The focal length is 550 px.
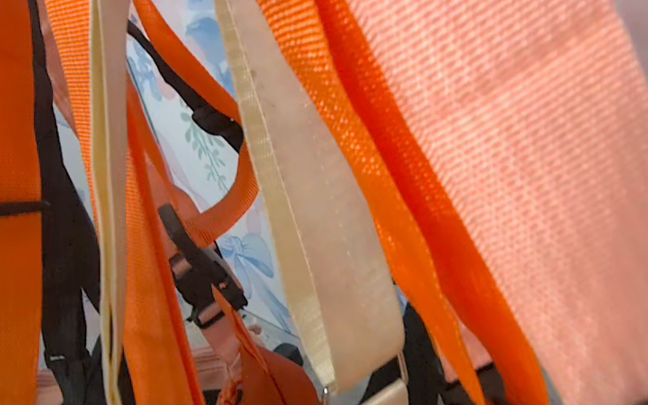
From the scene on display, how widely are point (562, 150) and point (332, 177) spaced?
0.290ft

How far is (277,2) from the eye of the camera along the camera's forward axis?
0.347 ft

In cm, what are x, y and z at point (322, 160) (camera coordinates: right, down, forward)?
(0.0, -1.2, 16.8)

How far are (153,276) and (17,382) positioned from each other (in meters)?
0.106

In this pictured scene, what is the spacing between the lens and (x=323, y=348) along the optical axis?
0.620 ft

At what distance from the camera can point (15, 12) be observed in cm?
24.4

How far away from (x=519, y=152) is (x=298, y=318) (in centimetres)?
11.4

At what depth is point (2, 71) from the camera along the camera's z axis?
242 mm

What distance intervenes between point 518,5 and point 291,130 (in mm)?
86

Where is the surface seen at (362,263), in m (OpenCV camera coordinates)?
(0.013, 0.020, 0.183)

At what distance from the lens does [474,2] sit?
89 millimetres

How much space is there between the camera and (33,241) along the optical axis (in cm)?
26.3

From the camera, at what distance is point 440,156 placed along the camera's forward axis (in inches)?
3.82

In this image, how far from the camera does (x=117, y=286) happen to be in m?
0.218

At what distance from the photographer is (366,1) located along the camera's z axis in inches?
3.71

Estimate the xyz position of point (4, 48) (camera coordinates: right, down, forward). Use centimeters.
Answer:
(-13.6, -6.1, 24.2)
